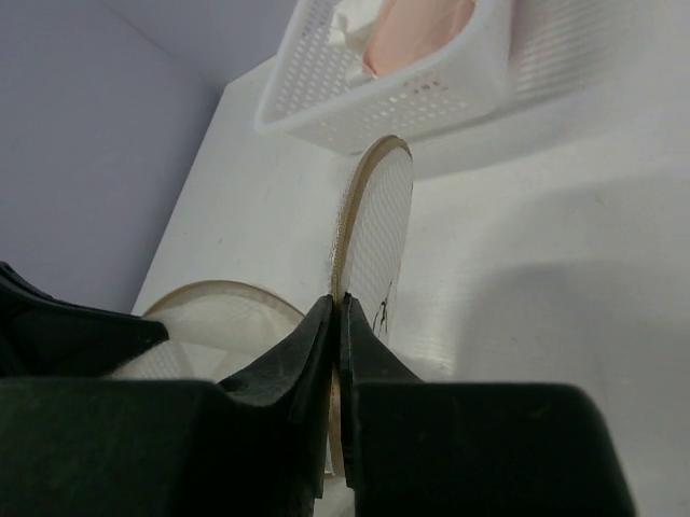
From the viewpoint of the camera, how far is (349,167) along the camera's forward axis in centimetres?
48.2

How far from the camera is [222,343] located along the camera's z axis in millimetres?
284

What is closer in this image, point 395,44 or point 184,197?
point 395,44

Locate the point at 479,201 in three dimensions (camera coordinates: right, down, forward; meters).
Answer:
(0.102, -0.044, 0.344)

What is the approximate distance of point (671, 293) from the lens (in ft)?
0.763

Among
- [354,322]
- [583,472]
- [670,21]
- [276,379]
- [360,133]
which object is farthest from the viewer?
[360,133]

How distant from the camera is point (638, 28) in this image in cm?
31.4

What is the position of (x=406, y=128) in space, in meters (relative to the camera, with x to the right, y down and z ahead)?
(0.050, -0.121, 0.400)

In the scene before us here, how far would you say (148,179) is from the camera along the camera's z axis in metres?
0.803

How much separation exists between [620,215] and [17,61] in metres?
0.859

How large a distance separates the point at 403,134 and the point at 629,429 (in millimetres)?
304

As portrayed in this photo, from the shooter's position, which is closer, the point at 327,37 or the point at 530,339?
the point at 530,339

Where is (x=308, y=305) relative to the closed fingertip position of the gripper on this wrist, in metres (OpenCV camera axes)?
(-0.040, 0.031, 0.280)

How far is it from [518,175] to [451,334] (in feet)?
0.443

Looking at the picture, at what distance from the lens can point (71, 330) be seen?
274mm

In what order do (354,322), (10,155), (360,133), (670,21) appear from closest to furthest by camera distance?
1. (354,322)
2. (670,21)
3. (360,133)
4. (10,155)

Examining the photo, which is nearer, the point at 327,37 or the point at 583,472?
the point at 583,472

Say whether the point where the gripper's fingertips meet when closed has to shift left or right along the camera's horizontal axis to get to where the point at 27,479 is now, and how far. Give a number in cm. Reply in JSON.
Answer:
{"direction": "left", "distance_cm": 1.8}

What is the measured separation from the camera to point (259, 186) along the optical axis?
1.982 ft

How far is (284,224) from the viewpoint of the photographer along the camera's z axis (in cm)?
52.1

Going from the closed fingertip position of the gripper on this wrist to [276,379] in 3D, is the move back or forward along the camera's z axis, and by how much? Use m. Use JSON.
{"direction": "back", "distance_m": 0.070}

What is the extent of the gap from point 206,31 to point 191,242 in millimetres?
399

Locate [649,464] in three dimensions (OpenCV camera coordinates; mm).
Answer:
(147, 103, 208)

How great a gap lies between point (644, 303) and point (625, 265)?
0.026 meters

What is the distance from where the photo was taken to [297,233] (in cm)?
49.6

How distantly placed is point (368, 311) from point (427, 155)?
0.269 m

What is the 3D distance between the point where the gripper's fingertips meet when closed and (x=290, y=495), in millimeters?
85
